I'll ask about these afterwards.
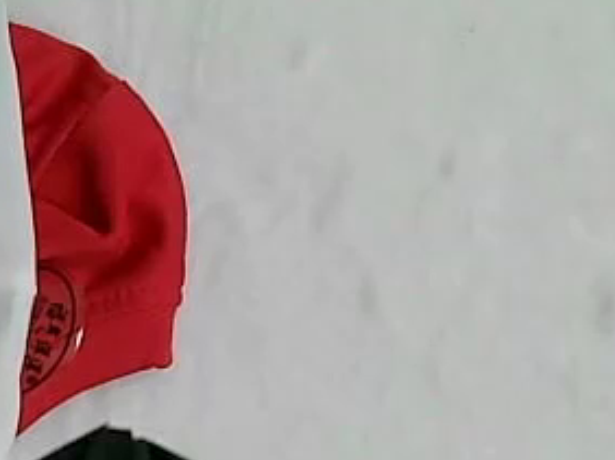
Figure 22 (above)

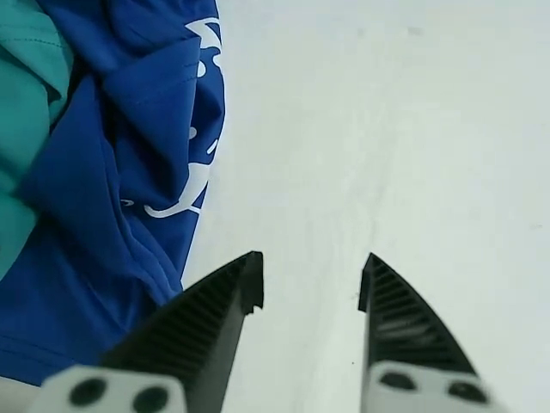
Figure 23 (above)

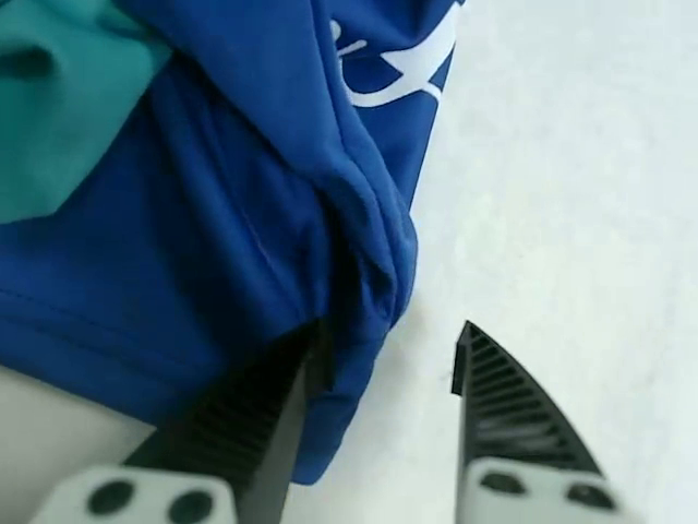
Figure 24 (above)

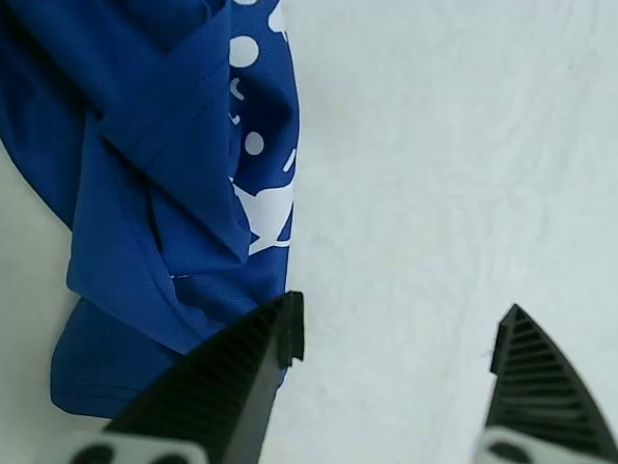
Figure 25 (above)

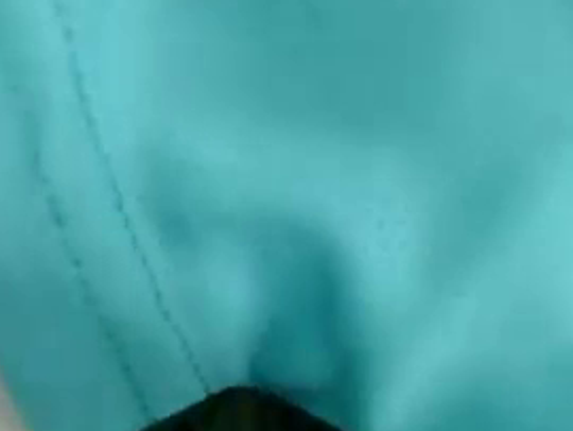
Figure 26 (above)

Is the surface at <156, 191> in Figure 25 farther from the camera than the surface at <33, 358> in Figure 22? No
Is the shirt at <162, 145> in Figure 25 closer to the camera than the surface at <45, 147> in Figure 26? No
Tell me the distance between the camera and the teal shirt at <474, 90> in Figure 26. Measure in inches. 4.3 inches
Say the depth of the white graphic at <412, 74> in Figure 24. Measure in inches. 5.4 inches
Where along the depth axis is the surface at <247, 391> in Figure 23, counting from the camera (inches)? 8.6 inches
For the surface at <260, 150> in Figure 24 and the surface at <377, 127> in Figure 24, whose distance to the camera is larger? The surface at <377, 127> in Figure 24
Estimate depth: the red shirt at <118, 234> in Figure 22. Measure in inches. 8.7 inches
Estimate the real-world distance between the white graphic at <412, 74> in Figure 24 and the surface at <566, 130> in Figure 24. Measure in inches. 2.0 inches
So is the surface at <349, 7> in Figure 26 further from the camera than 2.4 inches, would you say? Yes
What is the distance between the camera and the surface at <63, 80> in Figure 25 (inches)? 6.9 inches
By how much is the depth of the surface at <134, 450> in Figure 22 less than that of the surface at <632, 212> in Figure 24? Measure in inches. 1.0 inches
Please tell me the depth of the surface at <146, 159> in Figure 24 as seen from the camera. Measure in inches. 5.0 inches
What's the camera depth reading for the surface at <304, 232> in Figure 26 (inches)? 4.5 inches
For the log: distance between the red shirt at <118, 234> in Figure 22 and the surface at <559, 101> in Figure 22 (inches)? 4.3 inches
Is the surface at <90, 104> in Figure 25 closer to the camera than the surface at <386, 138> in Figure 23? Yes
